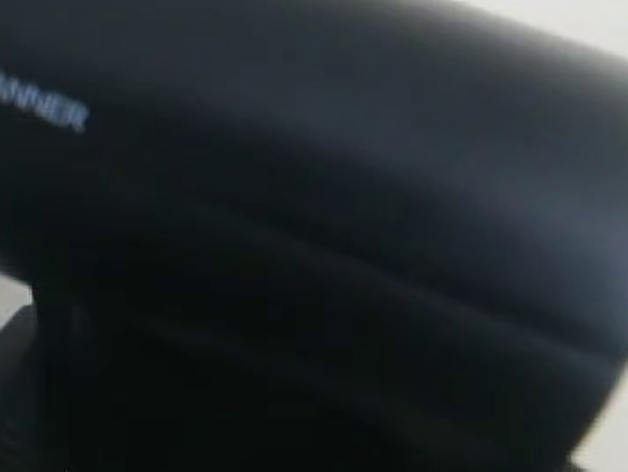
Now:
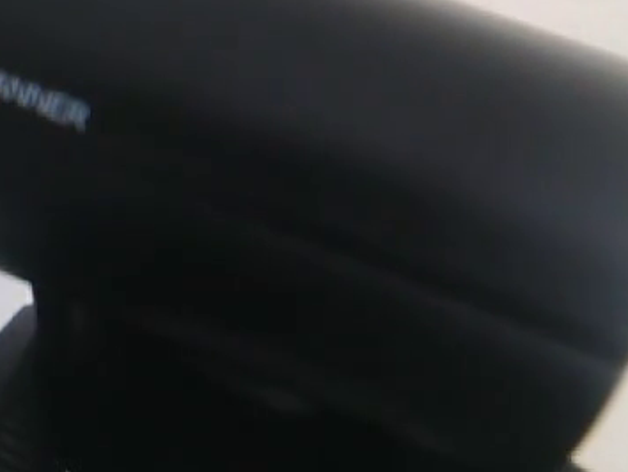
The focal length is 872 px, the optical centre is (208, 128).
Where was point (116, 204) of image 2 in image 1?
moved
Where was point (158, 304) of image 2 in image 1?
moved
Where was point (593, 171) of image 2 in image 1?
moved
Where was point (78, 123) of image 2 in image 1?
moved
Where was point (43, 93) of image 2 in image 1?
moved
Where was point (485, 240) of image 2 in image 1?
moved
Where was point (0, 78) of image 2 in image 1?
moved
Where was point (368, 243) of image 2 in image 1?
moved
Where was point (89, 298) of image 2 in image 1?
on the gripper
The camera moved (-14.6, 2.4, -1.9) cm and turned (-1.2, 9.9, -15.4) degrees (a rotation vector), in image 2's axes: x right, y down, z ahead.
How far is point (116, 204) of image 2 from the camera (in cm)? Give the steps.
Match in image 1: it moved, so can't triangulate
Estimated depth ≈ 7.1 cm
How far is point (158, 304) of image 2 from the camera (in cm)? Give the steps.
Match in image 1: it moved, so can't triangulate
Estimated depth ≈ 7.5 cm
